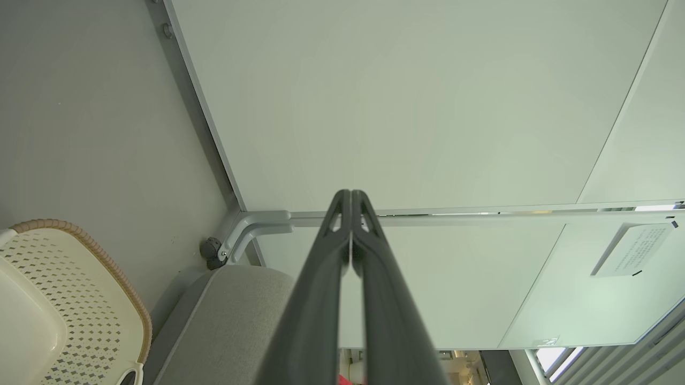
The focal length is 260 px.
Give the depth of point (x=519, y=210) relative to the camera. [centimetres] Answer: Relative to the camera, point (x=519, y=210) sits at a depth of 88.3 cm.
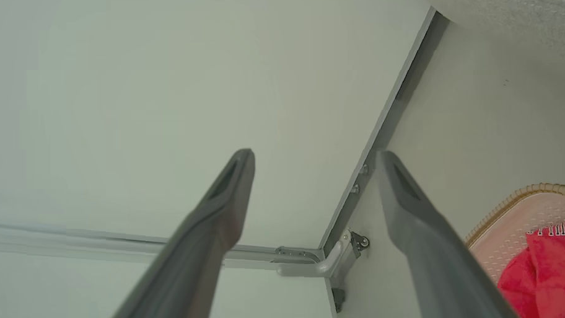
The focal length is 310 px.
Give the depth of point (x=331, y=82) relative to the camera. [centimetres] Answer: Relative to the camera, point (x=331, y=82) sits at a depth of 78.4 cm.
